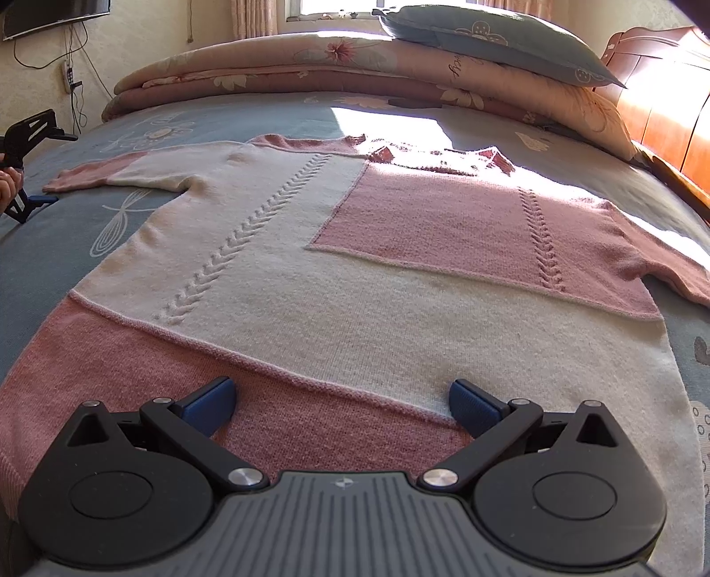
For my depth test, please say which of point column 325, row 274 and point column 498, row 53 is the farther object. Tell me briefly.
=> Point column 498, row 53 is the farther one.
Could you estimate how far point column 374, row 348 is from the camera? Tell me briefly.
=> I'd estimate 166 mm.
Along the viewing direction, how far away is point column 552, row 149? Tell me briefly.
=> About 516 mm.
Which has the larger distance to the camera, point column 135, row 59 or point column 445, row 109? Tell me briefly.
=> Point column 135, row 59 is the more distant one.
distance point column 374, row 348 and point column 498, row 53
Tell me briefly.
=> 928 mm or so.
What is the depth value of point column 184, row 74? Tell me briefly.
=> Around 895 mm.
